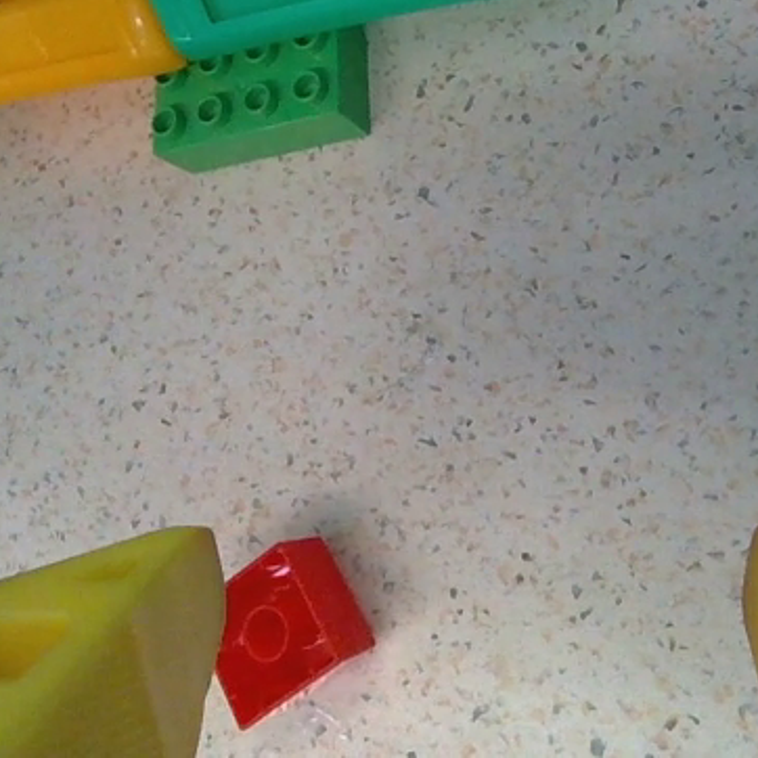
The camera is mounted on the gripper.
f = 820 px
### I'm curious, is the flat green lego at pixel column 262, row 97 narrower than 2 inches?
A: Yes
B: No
A

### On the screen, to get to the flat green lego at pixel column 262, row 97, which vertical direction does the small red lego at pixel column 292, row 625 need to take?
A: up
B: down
A

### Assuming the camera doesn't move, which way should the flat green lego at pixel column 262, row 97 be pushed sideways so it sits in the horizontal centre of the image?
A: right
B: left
A

